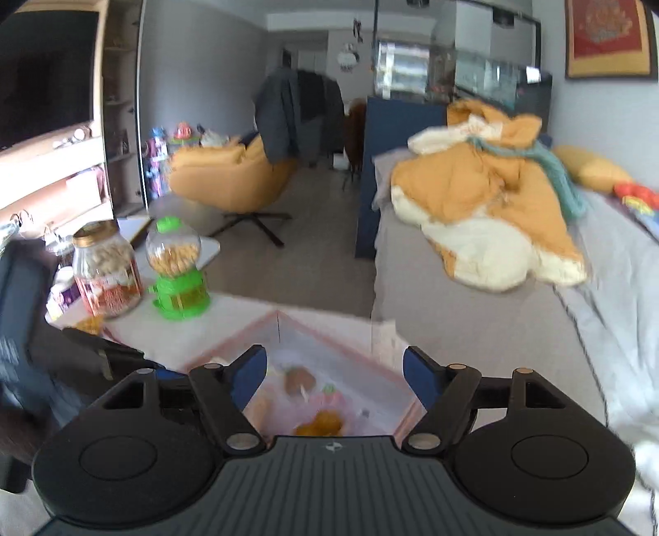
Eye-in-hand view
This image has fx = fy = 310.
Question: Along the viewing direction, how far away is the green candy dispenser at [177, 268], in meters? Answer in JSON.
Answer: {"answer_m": 0.398}

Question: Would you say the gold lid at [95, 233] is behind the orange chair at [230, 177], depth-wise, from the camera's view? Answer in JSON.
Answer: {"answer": false}

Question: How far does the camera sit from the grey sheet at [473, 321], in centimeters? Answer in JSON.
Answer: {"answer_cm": 58.3}

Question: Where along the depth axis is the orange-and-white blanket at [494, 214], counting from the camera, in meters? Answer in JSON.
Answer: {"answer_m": 0.739}

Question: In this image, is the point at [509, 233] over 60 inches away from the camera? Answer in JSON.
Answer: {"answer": false}

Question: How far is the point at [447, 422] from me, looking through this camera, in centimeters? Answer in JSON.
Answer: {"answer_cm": 6.2}

